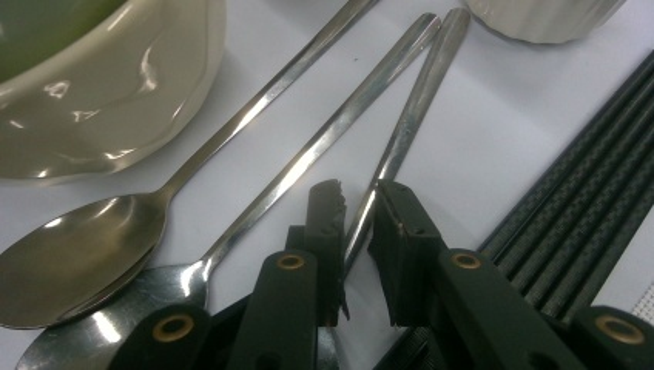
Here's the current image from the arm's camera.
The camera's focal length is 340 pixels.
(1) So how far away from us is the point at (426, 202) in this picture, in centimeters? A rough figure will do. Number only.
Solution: 11
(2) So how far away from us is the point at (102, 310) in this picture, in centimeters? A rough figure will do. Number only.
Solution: 10
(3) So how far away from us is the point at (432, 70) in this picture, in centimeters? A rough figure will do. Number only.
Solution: 13
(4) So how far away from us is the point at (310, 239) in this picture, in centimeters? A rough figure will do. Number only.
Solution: 7
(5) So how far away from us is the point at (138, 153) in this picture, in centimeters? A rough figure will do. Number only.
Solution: 10
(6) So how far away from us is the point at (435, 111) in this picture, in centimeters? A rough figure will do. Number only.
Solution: 13
